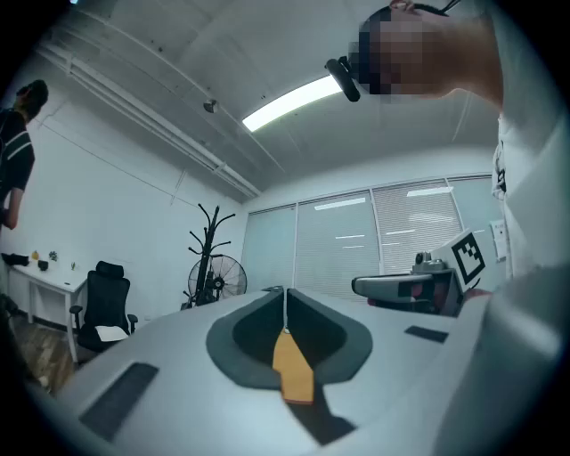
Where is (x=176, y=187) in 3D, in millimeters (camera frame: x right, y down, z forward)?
(-1640, -588, 1680)

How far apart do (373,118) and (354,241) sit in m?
2.145

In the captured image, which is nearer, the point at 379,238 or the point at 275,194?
the point at 379,238

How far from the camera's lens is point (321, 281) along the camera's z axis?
1516mm

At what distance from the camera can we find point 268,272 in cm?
193.1

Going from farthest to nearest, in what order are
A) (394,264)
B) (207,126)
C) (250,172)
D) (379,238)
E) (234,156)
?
(250,172) > (234,156) > (207,126) > (379,238) > (394,264)

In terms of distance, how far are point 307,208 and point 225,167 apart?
1.399 m

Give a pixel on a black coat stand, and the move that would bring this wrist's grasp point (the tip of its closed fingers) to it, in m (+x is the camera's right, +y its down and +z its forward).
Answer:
(207, 253), offset (-0.551, 0.141, 0.757)

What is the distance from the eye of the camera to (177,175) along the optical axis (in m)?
1.694

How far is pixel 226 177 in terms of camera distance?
2.088 m

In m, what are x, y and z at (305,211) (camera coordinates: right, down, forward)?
(0.304, -0.216, 1.965)

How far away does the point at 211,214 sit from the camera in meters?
2.199

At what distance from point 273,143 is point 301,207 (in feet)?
4.674

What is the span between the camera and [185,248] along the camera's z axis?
1726 millimetres

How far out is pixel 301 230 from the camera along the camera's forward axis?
1891 millimetres

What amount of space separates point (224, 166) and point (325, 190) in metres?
1.548

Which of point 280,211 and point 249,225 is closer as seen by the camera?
point 280,211

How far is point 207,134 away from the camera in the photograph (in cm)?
187.2
